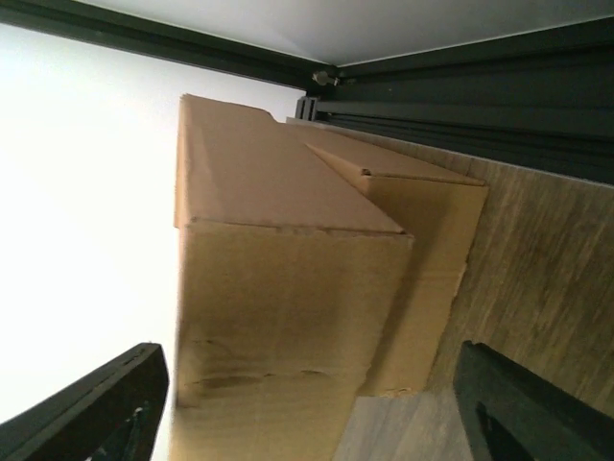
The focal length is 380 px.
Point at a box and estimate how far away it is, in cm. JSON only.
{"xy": [295, 263], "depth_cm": 8.6}
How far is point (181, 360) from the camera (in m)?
0.089
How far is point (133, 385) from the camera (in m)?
0.078
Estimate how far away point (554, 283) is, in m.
0.111
